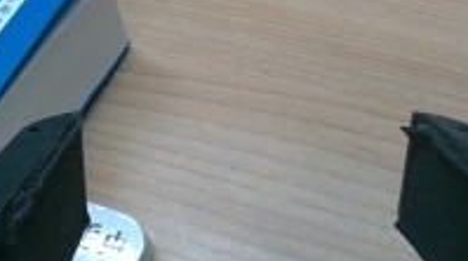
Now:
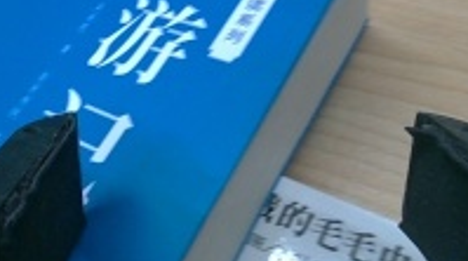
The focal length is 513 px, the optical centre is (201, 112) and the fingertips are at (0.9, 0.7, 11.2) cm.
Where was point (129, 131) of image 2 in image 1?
out of view
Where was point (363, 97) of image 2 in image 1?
[119, 110]
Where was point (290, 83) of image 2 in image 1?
[8, 100]
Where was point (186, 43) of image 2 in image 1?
out of view
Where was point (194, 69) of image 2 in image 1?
out of view
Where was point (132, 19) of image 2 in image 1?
out of view
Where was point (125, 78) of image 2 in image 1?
out of view
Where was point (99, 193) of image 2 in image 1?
out of view
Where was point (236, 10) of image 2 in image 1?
out of view
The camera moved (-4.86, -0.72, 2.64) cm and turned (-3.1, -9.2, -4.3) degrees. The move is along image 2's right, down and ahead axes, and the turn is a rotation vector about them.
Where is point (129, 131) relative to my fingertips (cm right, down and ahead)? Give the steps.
Same point in image 1: out of view, so can't triangulate
Depth by eye: about 11.3 cm
Right of the camera = (x - centre x) * depth / focal length = (129 - 201) * 11.3 / 513 = -1.6 cm
Down from the camera = (y - centre y) * depth / focal length = (131 - 112) * 11.3 / 513 = 0.4 cm
From the fingertips = (right, down, depth) - fingertips = (-1.6, 0.4, 11.3) - (0.9, 0.7, 11.2) = (-2.5, -0.3, 0.1) cm
Between the fingers? maybe
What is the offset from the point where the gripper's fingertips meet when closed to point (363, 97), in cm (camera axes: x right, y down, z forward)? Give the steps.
Same point in image 1: (119, 110)
Lens distortion: small
Corrected for the turn = (119, 110) rotated by (3.1, 9.2, 4.3) degrees = (203, 79)
Parallax in x = 203 - 363 = -160 px
Pixels from centre = 203 - 201 = 2 px
Depth = (focal length * move right - pixels from centre * move ahead) / parallax = (513 * (-4.86) - 2 * 2.64) / (-160) = (-2493.18 - 5.28) / (-160) = -2498.46 / (-160) = 15.6 cm
Right of the camera = (x - centre x) * depth / focal length = (363 - 201) * 15.6 / 513 = 4.9 cm
Down from the camera = (y - centre y) * depth / focal length = (97 - 112) * 15.6 / 513 = -0.5 cm
From the fingertips = (right, down, depth) - fingertips = (4.9, -0.5, 15.6) - (0.9, 0.7, 11.2) = (4.0, -1.2, 4.4) cm
Between the fingers? no
